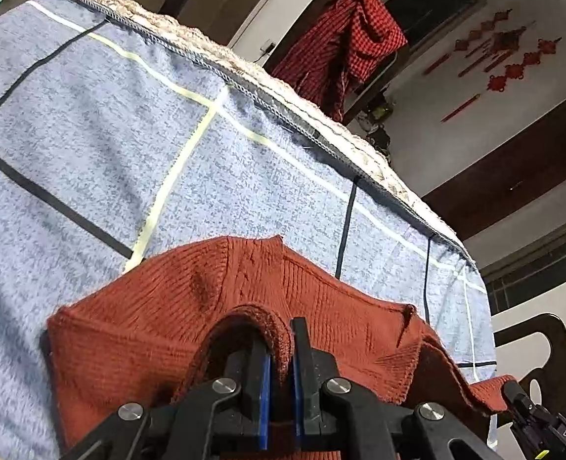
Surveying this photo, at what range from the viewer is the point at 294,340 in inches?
4.23

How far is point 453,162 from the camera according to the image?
201.8cm

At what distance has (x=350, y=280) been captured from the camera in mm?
274

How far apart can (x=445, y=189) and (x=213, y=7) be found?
2.099 metres

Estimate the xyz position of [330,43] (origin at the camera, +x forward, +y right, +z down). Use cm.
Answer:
(79.3, 14.8, -57.3)

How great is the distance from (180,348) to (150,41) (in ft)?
0.880

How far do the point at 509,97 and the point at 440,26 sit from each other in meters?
1.258

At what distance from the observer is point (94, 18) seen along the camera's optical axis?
203mm

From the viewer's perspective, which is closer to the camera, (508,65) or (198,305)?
(198,305)

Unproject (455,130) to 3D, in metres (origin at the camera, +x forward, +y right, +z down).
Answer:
(2.021, 1.358, -0.797)

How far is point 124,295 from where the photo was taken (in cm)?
14.3

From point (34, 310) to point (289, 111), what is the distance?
0.848 ft

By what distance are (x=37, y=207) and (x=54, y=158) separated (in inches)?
1.45

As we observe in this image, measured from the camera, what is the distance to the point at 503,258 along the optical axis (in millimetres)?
2221

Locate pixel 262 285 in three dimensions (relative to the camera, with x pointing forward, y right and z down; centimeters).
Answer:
(19.9, -1.4, 3.7)

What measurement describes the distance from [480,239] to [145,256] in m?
3.025

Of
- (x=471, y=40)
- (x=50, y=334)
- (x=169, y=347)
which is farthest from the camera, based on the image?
(x=471, y=40)

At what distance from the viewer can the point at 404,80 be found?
270.0 centimetres

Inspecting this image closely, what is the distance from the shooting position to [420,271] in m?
0.359

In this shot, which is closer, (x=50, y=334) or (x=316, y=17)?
(x=50, y=334)

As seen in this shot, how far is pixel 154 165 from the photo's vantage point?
0.643 ft

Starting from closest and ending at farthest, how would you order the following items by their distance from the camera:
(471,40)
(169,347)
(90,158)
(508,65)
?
(169,347)
(90,158)
(508,65)
(471,40)

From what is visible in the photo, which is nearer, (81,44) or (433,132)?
(81,44)
